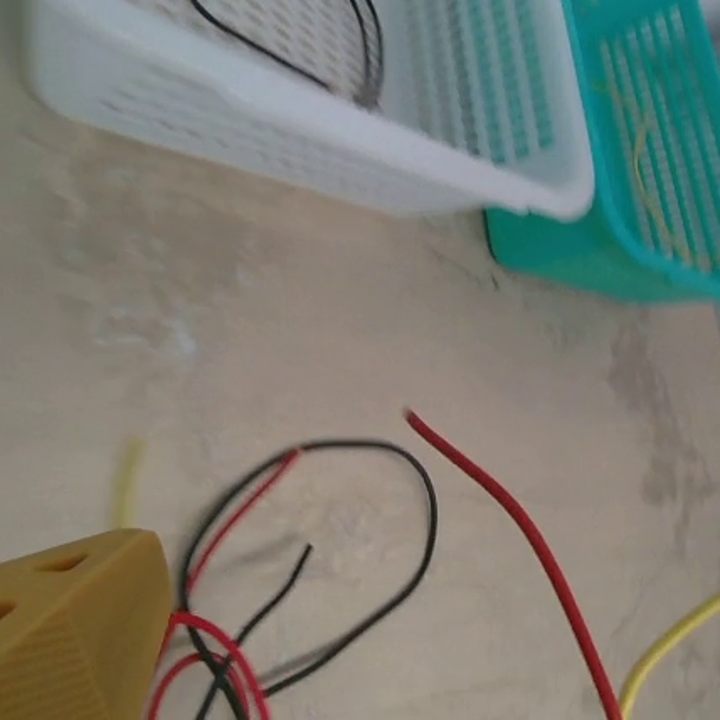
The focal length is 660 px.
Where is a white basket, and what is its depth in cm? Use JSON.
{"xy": [480, 123], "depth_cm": 36.4}
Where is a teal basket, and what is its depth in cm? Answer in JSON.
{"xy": [670, 231], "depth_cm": 55.4}
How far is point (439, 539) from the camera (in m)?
0.331
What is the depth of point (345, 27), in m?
0.383
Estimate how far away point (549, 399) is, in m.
0.432
